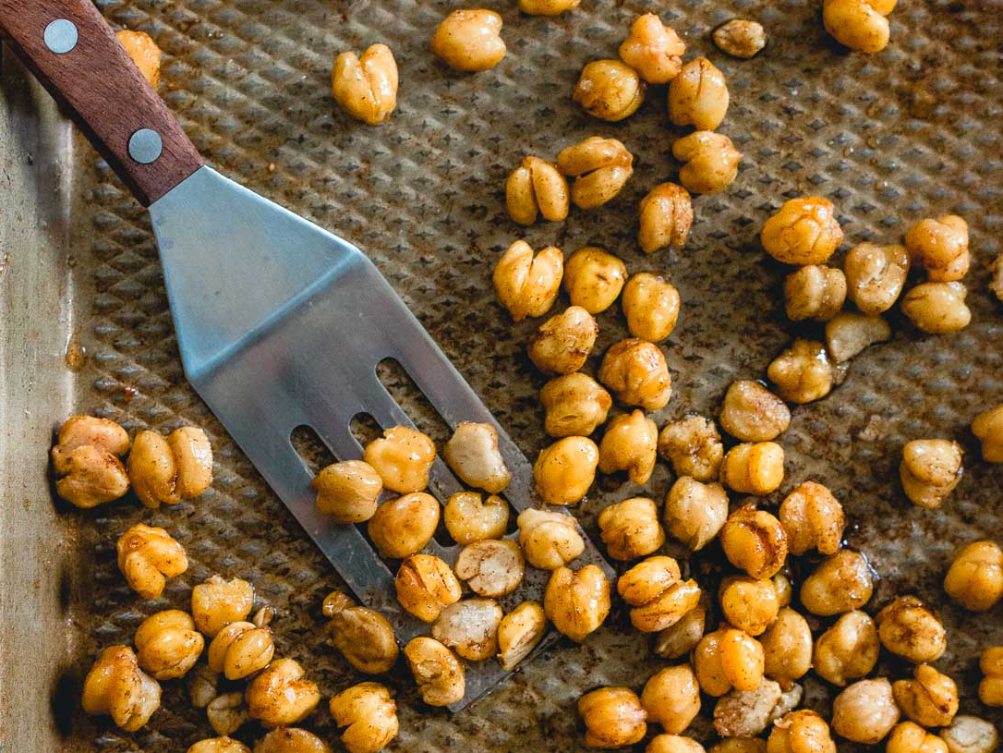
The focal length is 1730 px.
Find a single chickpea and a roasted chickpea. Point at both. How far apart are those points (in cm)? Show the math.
Single chickpea: at (90, 461), depth ≈ 26.0 cm
Roasted chickpea: at (367, 83), depth ≈ 26.6 cm
Gap across the image ≈ 7.1 cm
Depth gap = 26.6 - 26.0 = 0.6 cm
Straight-line distance = sqrt(gap across the image^2 + depth gap^2) = sqrt(7.1^2 + 0.6^2) = 7.1 cm
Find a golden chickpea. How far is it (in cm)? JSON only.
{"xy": [120, 689], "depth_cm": 26.0}
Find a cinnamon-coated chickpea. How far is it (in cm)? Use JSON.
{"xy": [595, 170], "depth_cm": 26.6}
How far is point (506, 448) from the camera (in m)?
0.27
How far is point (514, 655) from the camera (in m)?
0.27
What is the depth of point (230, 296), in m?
0.26
